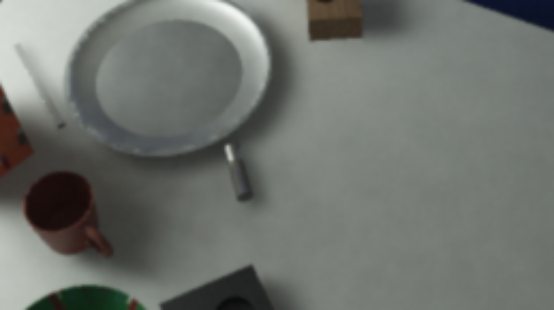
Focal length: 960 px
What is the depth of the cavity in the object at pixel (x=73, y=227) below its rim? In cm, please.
5.8
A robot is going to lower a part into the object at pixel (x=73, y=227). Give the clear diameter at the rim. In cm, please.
7.0
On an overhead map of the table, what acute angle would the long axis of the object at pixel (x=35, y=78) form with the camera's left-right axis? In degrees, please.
59
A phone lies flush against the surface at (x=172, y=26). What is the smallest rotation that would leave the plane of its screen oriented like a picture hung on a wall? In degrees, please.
88
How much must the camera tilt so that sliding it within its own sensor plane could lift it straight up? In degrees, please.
57
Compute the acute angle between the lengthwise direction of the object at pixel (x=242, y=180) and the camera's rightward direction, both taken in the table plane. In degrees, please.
75
